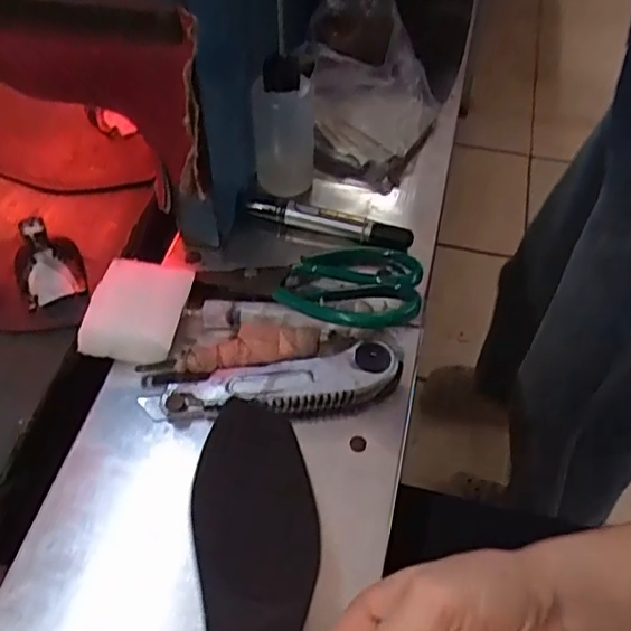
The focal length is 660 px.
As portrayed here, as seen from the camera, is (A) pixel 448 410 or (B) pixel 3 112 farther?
(A) pixel 448 410

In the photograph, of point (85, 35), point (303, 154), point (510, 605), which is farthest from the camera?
point (303, 154)

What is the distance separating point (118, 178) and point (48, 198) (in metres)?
0.061

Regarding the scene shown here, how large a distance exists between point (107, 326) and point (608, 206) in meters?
0.475

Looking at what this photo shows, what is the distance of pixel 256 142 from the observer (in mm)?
541

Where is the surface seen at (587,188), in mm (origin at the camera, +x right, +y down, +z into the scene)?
(340, -158, 824)

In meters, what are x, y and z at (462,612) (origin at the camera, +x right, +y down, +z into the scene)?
(0.058, 0.116, 0.259)

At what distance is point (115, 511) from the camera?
1.249 feet

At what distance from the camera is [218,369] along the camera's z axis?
1.404 feet

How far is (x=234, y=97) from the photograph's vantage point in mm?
503

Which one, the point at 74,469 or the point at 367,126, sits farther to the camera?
the point at 367,126

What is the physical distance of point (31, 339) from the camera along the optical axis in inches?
18.54

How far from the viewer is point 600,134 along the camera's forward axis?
716 mm

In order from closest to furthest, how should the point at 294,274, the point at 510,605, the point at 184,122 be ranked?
1. the point at 510,605
2. the point at 184,122
3. the point at 294,274

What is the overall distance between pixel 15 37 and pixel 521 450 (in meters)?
0.836

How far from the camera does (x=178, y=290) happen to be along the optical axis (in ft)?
1.499

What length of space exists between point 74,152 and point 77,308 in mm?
202

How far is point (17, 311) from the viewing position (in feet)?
1.615

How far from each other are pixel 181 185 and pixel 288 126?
11.1 centimetres

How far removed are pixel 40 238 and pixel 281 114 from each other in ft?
0.667

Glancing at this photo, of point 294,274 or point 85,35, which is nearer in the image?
point 85,35

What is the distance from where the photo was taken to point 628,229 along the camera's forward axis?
0.594 metres

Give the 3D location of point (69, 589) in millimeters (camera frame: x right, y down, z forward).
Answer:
(-132, 147, 355)
